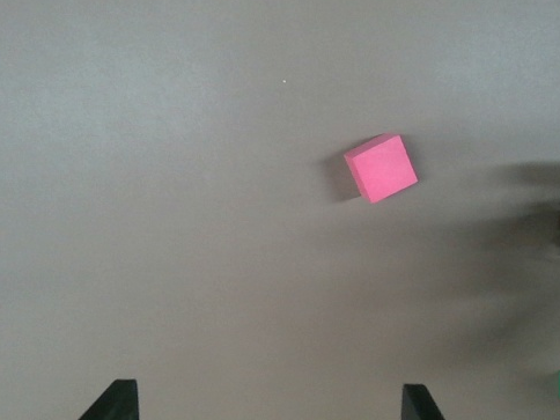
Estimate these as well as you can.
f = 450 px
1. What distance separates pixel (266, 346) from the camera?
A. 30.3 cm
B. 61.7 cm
B
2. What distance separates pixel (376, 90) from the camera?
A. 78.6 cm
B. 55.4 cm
B
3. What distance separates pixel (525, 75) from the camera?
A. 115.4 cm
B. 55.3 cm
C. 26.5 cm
B
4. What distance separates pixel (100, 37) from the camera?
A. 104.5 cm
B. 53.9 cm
B
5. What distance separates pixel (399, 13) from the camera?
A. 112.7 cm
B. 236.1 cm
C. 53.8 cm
C
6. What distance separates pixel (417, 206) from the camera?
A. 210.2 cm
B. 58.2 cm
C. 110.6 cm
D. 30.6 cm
B
